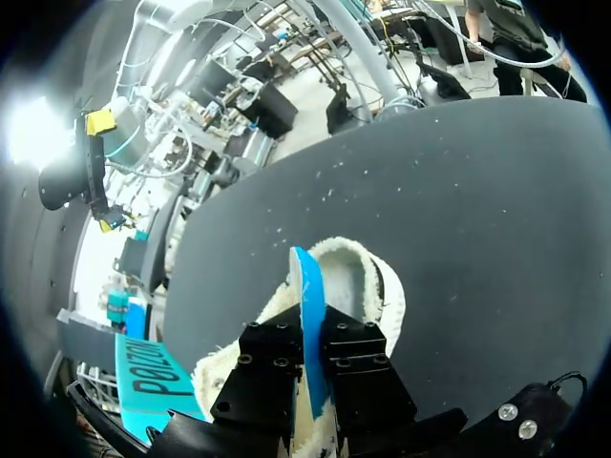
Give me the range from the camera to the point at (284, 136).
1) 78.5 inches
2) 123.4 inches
1) 78.5 inches
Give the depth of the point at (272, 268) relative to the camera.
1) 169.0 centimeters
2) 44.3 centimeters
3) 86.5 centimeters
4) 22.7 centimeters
4) 22.7 centimeters
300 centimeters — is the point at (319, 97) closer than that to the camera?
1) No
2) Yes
2) Yes
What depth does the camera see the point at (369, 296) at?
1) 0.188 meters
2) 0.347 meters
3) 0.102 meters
3) 0.102 meters
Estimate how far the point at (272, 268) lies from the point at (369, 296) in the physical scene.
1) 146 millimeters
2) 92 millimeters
1) 146 millimeters
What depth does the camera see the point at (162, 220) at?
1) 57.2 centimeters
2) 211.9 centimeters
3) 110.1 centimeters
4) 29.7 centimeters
3) 110.1 centimeters
